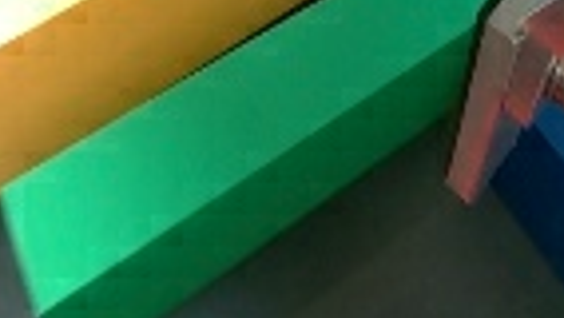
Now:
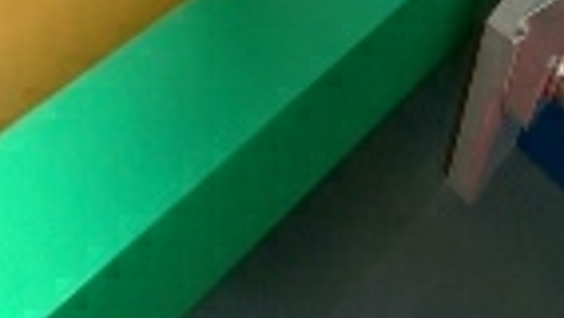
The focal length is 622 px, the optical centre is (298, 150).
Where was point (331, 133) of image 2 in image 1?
[342, 160]
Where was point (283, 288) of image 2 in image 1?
[293, 270]
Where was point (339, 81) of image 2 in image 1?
[348, 125]
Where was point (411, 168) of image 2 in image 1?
[406, 196]
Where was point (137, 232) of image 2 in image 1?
[186, 214]
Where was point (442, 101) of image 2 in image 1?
[442, 146]
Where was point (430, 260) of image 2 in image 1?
[409, 271]
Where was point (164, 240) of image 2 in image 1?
[205, 222]
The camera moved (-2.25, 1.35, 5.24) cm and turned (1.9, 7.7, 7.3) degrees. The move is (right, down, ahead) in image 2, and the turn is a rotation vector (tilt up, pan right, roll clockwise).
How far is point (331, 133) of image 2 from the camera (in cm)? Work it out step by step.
In image 1: (342, 160)
Lens distortion: small
Corrected for the turn = (342, 160) rotated by (-1.9, -7.7, -7.3) degrees = (261, 180)
Parallax in x = 261 - 331 = -70 px
Pixels from centre = 261 - 298 = -37 px
Depth = (focal length * move right - pixels from centre * move ahead) / parallax = (622 * (-2.25) - (-37) * 5.24) / (-70) = (-1399.5 - (-193.88)) / (-70) = -1205.62 / (-70) = 17.2 cm
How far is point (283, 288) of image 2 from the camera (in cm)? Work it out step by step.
In image 1: (293, 270)
Lens distortion: small, but non-square pixels can throw off triangulation
Depth by eye ≈ 16.4 cm
